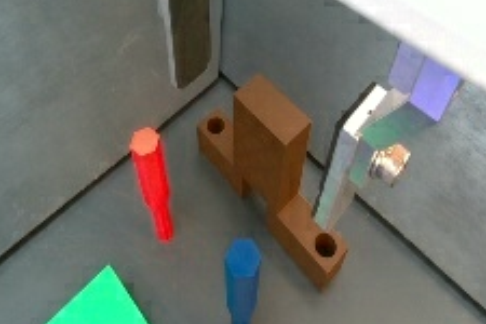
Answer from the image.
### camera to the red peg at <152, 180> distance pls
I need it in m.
0.268

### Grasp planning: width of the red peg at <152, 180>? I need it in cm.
2.4

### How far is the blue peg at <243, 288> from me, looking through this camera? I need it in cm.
21.5

